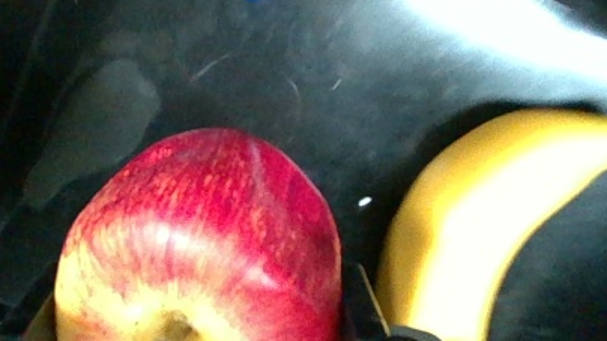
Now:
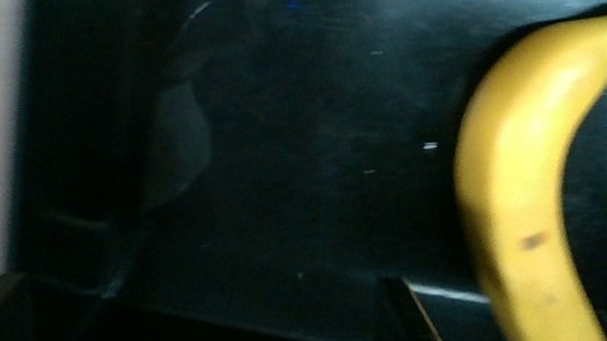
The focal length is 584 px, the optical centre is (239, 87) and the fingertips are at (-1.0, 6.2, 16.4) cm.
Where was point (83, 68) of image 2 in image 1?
out of view
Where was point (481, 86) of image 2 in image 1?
[445, 155]
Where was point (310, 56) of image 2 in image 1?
[262, 66]
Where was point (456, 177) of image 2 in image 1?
[387, 246]
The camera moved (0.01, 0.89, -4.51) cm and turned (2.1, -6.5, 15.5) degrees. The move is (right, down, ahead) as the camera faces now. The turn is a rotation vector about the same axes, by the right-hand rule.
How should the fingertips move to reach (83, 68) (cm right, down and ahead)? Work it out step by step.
Match in image 1: out of view, so can't triangulate
Depth: about 23.9 cm
Right of the camera = (x - centre x) * depth / focal length = (83 - 239) * 23.9 / 584 = -6.4 cm
Down from the camera = (y - centre y) * depth / focal length = (68 - 87) * 23.9 / 584 = -0.8 cm
From the fingertips = (right, down, depth) - fingertips = (-6.4, -0.8, 23.9) - (-1.0, 6.2, 16.4) = (-5.4, -7.0, 7.5) cm
Between the fingers? no
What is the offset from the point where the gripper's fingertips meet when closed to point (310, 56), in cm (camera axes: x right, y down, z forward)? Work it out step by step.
Match in image 1: (262, 66)
Lens distortion: small
Without the rotation = (262, 66) rotated by (-2.1, 6.5, -15.5) degrees = (324, 73)
Parallax in y = 73 - 56 = 17 px
Pixels from centre = 73 - 87 = -14 px
Depth = (focal length * move down - pixels from centre * move ahead) / parallax = (584 * 0.89 - (-14) * (-4.51)) / 17 = (519.76 - 63.14) / 17 = 456.62 / 17 = 26.9 cm
Right of the camera = (x - centre x) * depth / focal length = (310 - 239) * 26.9 / 584 = 3.3 cm
Down from the camera = (y - centre y) * depth / focal length = (56 - 87) * 26.9 / 584 = -1.4 cm
From the fingertips = (right, down, depth) - fingertips = (3.3, -1.4, 26.9) - (-1.0, 6.2, 16.4) = (4.3, -7.6, 10.5) cm
Between the fingers? no
